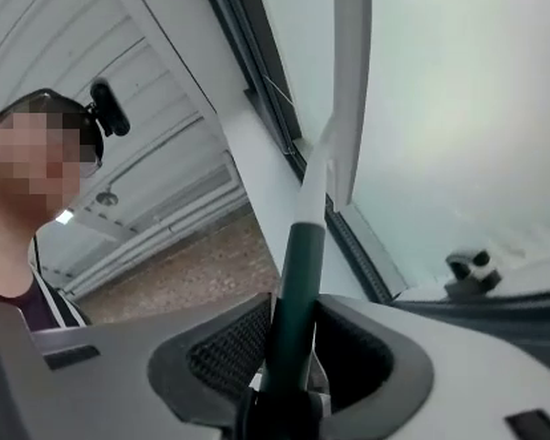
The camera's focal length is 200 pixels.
(1) For this image, determine the depth of the spot at pixel [311, 290].
Solution: Roughly 10.4 cm
(2) Estimate depth: the spot at pixel [205, 158].
Solution: Roughly 197.4 cm
(3) Which sits further from the lens, the spot at pixel [146, 176] or the spot at pixel [324, 63]?
Solution: The spot at pixel [146, 176]
(4) distance camera the spot at pixel [363, 273]
Solution: Roughly 62.1 cm
(5) Check whether the spot at pixel [181, 71] lies at a greater depth than the spot at pixel [199, 141]. (Y/N)
Solution: N
(6) Please determine how far apart the spot at pixel [311, 290] and the spot at pixel [199, 141] are.
Solution: Roughly 198.4 cm
